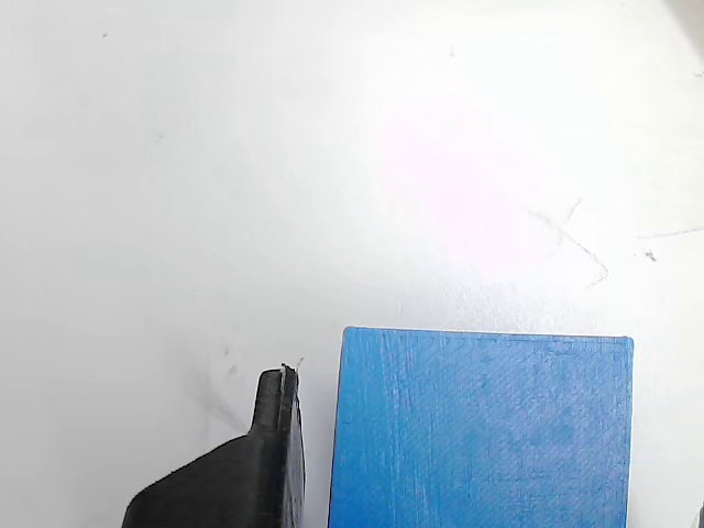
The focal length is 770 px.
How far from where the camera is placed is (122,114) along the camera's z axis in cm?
19.0

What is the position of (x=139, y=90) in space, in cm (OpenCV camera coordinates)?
(-6.3, -4.8, 19.2)

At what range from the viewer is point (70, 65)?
19.5 cm

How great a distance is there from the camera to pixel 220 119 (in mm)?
189

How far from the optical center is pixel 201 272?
176mm

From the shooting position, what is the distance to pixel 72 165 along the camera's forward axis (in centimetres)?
18.5

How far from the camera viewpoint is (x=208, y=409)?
16.6 centimetres

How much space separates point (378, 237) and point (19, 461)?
0.106m

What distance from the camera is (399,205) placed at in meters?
0.180

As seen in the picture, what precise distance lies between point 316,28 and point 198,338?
90mm

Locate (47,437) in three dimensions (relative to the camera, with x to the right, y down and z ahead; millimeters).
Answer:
(-79, 42, 164)

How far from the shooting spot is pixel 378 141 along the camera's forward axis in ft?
0.610

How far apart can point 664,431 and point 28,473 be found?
0.509 ft

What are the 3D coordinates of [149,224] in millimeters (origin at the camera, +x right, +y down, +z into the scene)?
(-55, -10, 180)

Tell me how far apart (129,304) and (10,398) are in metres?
0.041

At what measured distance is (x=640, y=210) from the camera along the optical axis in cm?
17.9

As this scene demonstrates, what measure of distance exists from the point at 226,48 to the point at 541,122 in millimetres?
87

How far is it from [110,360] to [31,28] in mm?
110
